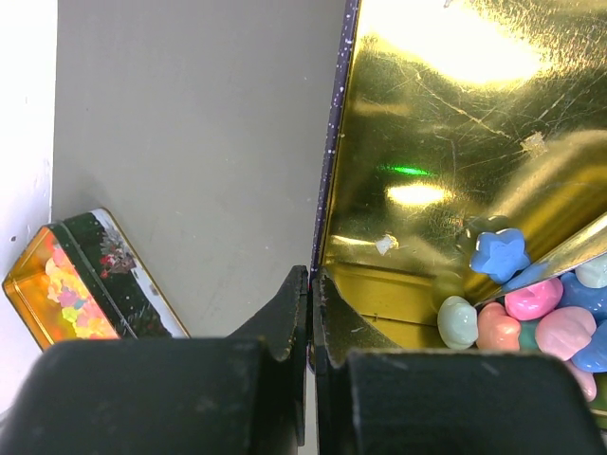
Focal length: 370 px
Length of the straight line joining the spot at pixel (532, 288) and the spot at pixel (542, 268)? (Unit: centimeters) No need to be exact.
1 centimeter
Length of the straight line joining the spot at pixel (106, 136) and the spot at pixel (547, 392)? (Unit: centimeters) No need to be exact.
37 centimeters
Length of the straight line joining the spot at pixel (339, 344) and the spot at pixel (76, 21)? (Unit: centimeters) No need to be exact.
35 centimeters
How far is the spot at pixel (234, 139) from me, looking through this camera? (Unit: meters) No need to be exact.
0.26 meters
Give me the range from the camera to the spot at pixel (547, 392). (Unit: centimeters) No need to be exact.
3 centimeters
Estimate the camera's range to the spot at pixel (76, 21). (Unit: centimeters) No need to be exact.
30 centimeters
